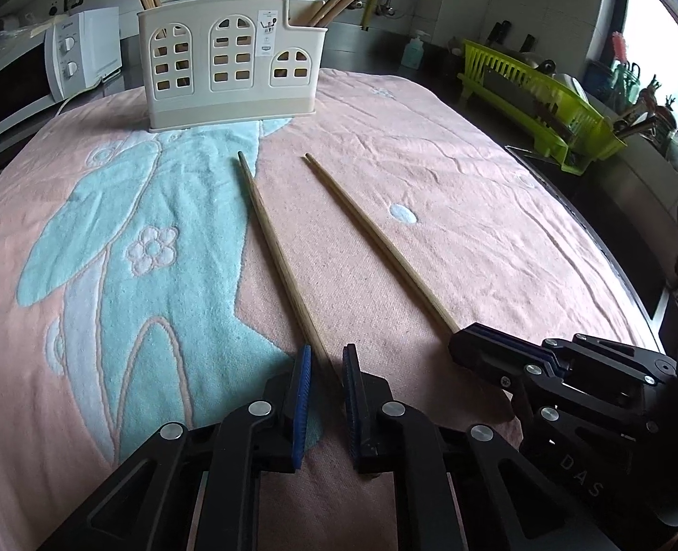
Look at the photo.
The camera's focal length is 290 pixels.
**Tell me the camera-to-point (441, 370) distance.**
13.4 centimeters

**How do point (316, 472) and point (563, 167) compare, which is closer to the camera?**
point (316, 472)

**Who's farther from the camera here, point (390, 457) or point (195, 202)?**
point (195, 202)

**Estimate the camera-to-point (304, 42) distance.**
22.1 centimeters

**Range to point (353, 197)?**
20.5 centimeters

